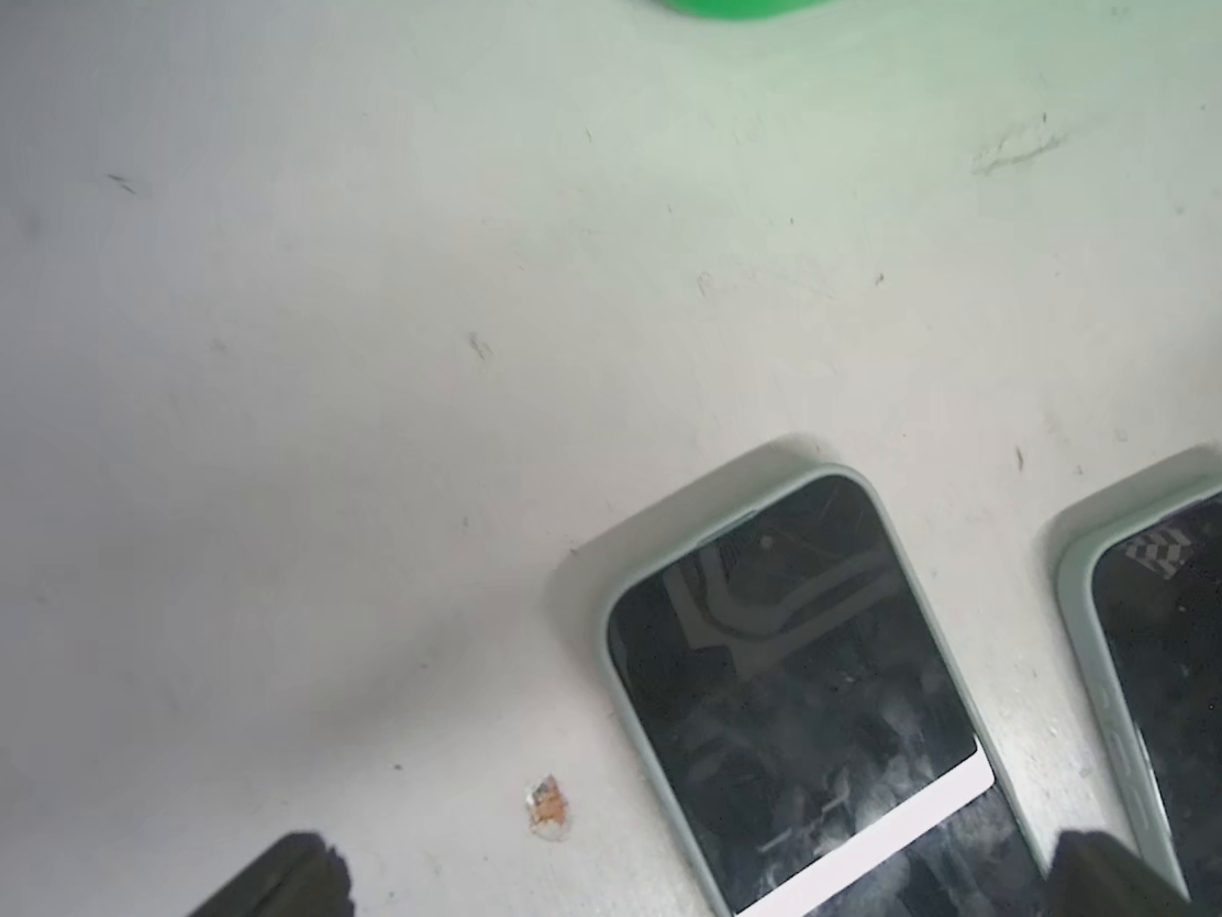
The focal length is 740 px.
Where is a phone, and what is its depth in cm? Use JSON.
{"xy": [792, 698], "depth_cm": 16.5}
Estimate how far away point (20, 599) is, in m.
0.146
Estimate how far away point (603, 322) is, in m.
0.179
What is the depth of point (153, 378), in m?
0.156
